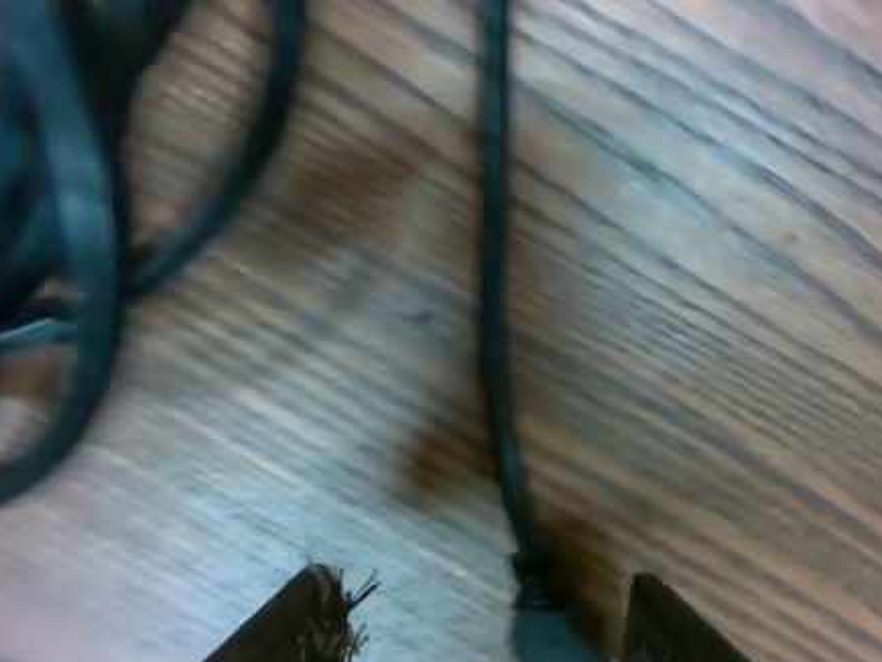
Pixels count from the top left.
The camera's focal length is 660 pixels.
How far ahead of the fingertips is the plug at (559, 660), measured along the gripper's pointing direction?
approximately 14 mm
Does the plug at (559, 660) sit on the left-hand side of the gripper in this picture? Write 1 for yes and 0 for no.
0
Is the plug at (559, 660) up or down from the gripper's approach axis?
down
